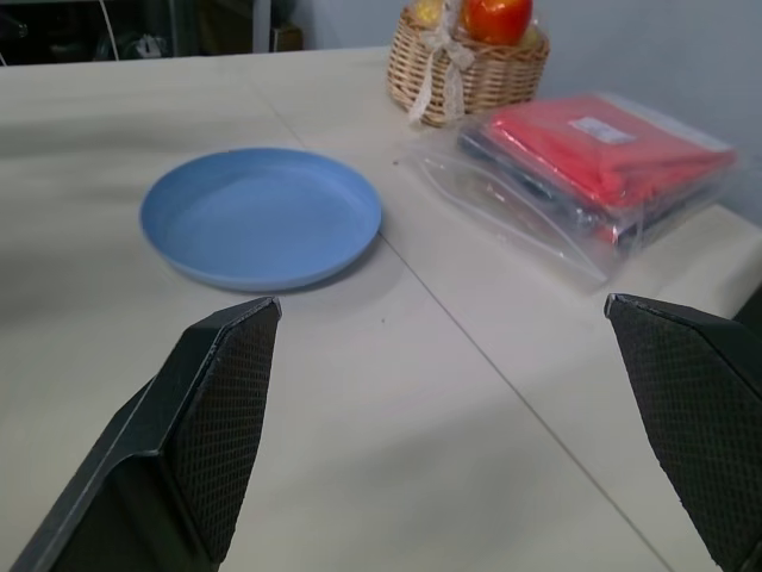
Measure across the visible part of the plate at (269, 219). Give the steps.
Real size ≈ 18.9 cm
Edge pixels: (141, 219), (380, 219)
Size in the image = 380 - 141 = 239 px
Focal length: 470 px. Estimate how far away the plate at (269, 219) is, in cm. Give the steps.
Distance from the camera = focal length * real size / size in the image = 470 * 18.9 / 239 = 37.2 cm
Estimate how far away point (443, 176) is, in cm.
46.9
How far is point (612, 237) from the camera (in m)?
0.398
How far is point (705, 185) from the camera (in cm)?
46.2
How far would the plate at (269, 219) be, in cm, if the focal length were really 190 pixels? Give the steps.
Distance from the camera = focal length * real size / size in the image = 190 * 18.9 / 239 = 15.0 cm
